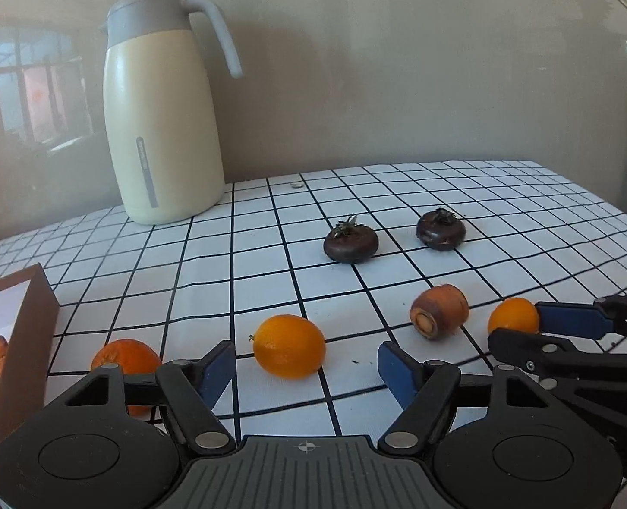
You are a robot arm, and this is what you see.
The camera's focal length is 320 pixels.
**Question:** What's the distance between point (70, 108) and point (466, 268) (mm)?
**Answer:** 552 millimetres

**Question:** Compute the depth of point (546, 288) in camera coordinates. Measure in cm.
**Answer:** 21.0 centimetres

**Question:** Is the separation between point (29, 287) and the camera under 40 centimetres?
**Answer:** Yes

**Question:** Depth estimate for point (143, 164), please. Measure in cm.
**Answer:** 29.6 centimetres

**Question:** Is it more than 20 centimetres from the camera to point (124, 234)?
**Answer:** Yes

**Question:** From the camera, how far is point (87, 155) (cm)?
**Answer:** 38.9 centimetres

